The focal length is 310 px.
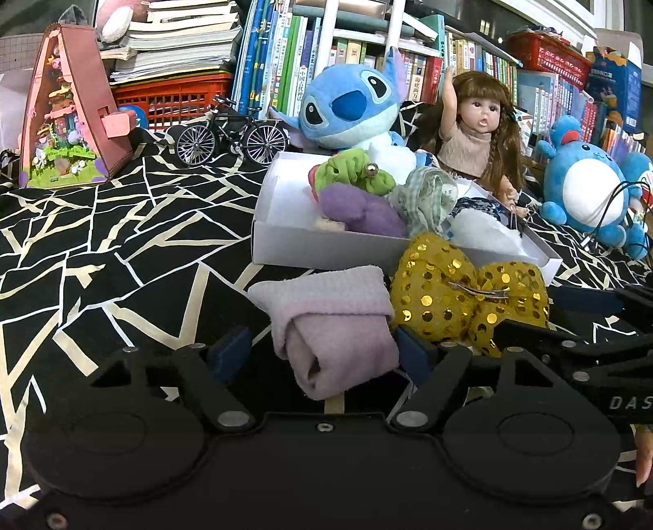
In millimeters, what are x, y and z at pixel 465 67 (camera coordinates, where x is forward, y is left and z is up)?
(487, -290, 389)

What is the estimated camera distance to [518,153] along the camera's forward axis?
40.6 centimetres

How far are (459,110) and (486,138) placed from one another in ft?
0.210

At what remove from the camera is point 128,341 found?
0.463ft

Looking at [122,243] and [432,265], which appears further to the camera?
[122,243]

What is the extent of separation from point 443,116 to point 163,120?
1.494 ft

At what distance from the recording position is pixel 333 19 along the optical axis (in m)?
0.383

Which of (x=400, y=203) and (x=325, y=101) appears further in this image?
(x=325, y=101)

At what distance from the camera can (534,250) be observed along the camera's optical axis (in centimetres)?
28.6

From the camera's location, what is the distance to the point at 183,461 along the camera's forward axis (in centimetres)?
4.3

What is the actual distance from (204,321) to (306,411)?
82 millimetres

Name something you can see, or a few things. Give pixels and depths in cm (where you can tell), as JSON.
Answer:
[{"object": "gold sequin bow", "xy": [465, 302], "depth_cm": 16.1}, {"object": "white shallow box", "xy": [327, 248], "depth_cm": 21.7}, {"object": "pink toy house", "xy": [69, 118]}, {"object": "rolled pink sock", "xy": [335, 322], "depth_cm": 13.6}, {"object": "blue Stitch plush", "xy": [351, 109], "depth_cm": 36.5}, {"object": "blue round plush", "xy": [588, 187]}]

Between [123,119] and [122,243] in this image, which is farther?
[123,119]

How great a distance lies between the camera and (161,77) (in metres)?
0.364

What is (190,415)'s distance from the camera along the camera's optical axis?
2.20 inches

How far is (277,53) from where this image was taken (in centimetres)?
40.8

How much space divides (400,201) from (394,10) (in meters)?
0.381

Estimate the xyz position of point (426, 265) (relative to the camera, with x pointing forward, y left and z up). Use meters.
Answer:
(0.174, -0.060, -0.005)
